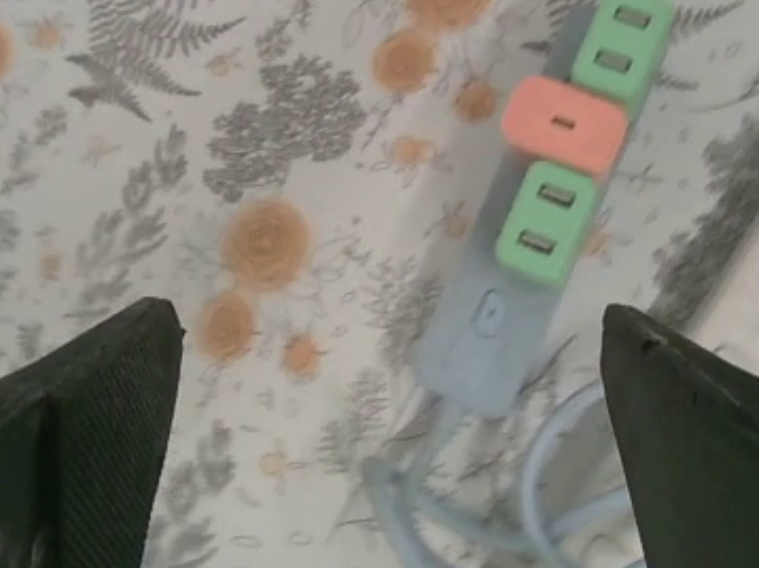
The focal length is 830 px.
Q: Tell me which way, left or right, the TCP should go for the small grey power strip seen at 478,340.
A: Right
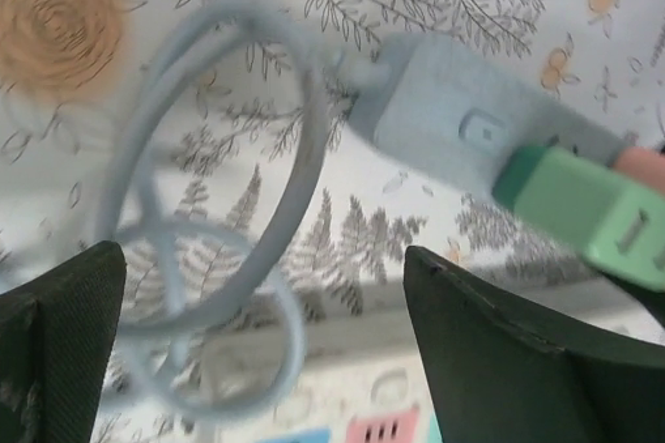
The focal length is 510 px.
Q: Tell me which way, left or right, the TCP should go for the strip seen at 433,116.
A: Right
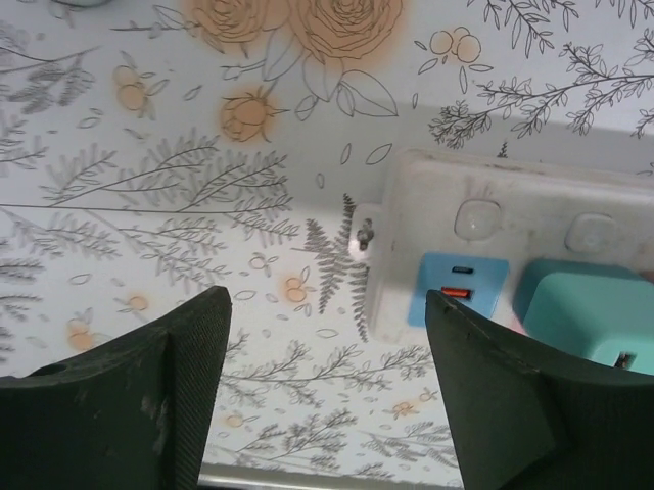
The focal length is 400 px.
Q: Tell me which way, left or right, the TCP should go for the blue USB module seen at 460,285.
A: Right
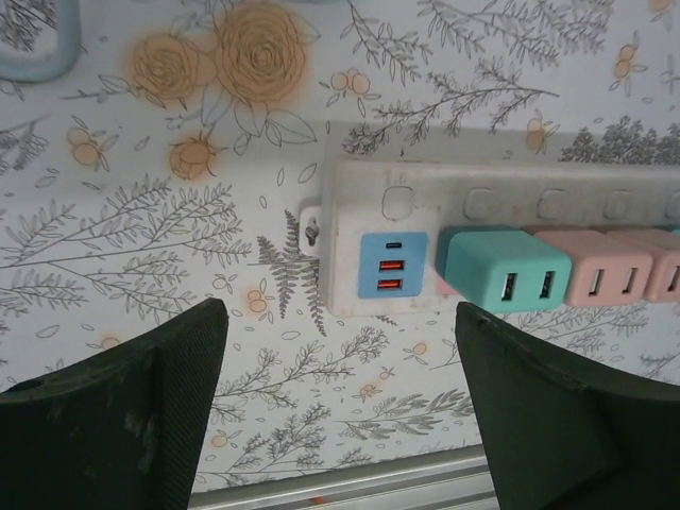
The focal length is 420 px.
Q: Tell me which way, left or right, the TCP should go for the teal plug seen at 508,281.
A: Right
